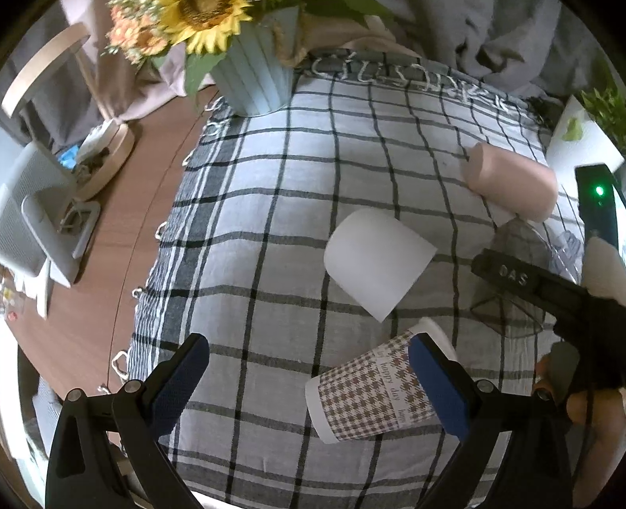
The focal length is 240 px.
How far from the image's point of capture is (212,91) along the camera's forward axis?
1.209 feet

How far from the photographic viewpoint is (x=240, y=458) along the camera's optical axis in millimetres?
147

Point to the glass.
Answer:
[506,310]

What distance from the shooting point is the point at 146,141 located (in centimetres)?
33.2

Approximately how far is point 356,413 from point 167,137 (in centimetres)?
45.0

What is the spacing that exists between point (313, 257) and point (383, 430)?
0.495ft

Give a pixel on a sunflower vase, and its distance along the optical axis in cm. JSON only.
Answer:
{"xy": [256, 80], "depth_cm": 24.6}

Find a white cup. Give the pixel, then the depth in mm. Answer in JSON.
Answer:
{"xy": [379, 263], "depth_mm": 147}

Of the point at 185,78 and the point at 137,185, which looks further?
the point at 137,185

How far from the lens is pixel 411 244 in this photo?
146 mm

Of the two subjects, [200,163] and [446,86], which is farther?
[446,86]

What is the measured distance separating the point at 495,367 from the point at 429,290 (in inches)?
4.14

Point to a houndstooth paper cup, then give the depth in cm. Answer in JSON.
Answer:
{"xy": [375, 394], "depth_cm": 11.9}

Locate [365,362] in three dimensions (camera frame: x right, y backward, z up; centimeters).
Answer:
(3.3, -13.9, -6.7)

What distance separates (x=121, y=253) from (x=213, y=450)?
25.0cm

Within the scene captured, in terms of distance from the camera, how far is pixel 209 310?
201mm

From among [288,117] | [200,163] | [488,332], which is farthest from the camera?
[288,117]

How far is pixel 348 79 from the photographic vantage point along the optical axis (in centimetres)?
33.9

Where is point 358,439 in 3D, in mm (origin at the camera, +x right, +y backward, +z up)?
(37, -152, -148)

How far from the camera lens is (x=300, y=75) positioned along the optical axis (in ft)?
1.109

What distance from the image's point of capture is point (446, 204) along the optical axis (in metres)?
0.231
